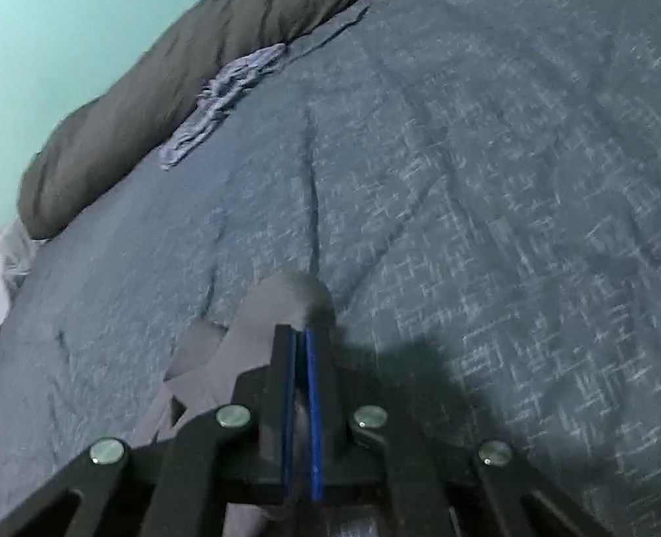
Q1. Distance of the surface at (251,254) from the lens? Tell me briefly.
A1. The surface at (251,254) sits 336 millimeters from the camera.

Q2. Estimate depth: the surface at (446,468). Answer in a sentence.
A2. The image puts the surface at (446,468) at a depth of 76 millimeters.

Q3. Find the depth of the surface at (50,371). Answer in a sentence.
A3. Looking through the camera, the surface at (50,371) is about 465 millimeters away.

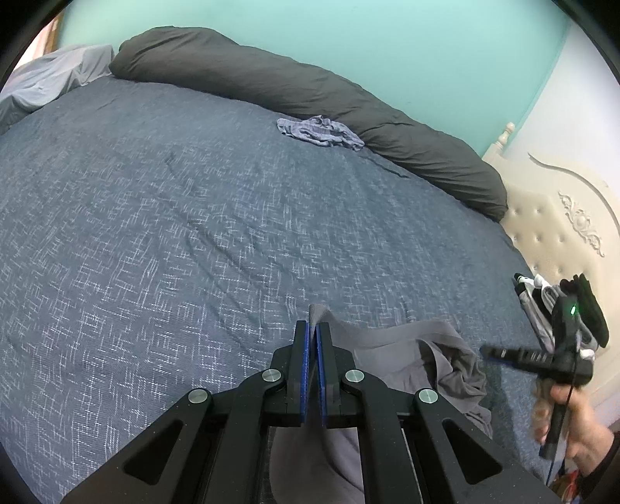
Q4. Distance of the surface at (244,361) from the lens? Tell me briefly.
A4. The surface at (244,361) sits 171 millimeters from the camera.

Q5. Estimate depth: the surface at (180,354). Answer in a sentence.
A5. The image puts the surface at (180,354) at a depth of 150 millimeters.

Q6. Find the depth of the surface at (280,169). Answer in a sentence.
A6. Looking through the camera, the surface at (280,169) is about 390 millimeters away.

